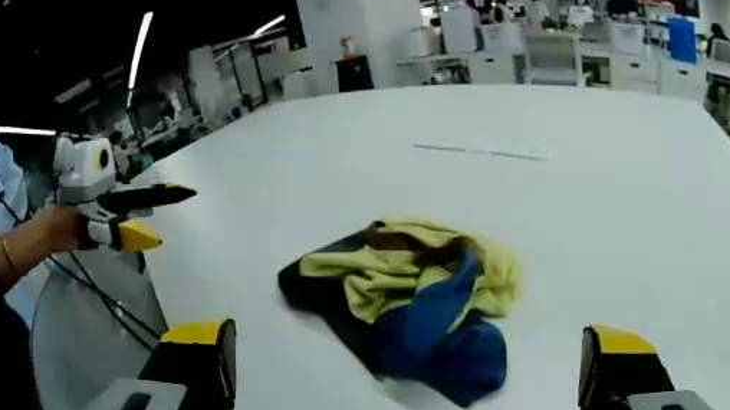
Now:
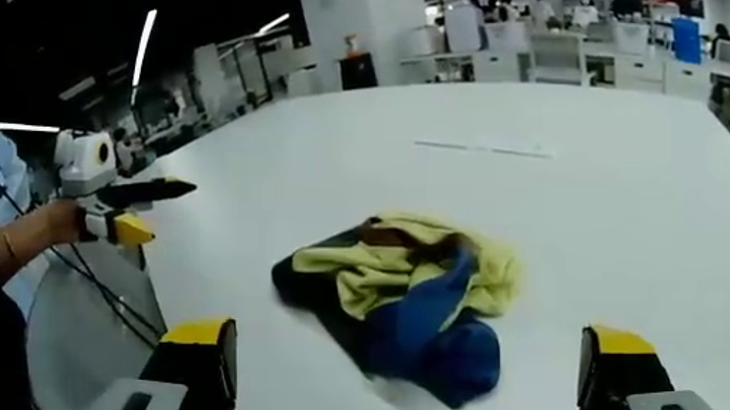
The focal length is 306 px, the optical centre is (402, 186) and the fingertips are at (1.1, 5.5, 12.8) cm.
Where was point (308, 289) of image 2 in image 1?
[314, 293]
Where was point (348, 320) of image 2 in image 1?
[356, 323]
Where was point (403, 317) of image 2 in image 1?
[411, 319]
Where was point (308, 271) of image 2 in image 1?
[315, 275]
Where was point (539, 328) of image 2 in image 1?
[542, 330]
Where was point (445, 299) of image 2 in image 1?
[452, 301]
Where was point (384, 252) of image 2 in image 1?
[391, 256]
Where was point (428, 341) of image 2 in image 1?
[437, 343]
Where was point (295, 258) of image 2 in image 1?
[302, 263]
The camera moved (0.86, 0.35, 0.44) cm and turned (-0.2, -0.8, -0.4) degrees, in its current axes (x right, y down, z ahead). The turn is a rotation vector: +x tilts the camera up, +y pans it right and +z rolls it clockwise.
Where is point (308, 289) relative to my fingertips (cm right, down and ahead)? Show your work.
In image 1: (314, 293)
Lens distortion: small
Without the rotation = (314, 293) rotated by (0.2, 0.8, 0.4) degrees = (318, 291)
Parallax in x = 318 − 308 = 10 px
Pixels from centre = 318 − 402 = -84 px
Depth = (focal length × move right − pixels from centre × move ahead) ÷ parallax = (306 × 0.86 − (-84) × 0.44) ÷ 10 = (263.16 − (-36.96)) ÷ 10 = 300.12 ÷ 10 = 30.0 cm
Right of the camera ≈ -9.9 cm
Down from the camera ≈ 10.9 cm
Offset = (right, down, depth) − fingertips = (-9.9, 10.9, 30.0) − (1.1, 5.5, 12.8) = (-11.0, 5.4, 17.2) cm
Between the fingers? no
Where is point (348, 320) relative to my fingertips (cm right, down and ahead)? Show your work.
In image 1: (356, 323)
Lens distortion: too large to triangulate
Depth by eye ≈ 25.9 cm
Right of the camera ≈ -4.9 cm
Down from the camera ≈ 12.3 cm
Offset = (right, down, depth) − fingertips = (-4.9, 12.3, 25.9) − (1.1, 5.5, 12.8) = (-6.0, 6.8, 13.1) cm
Between the fingers? no
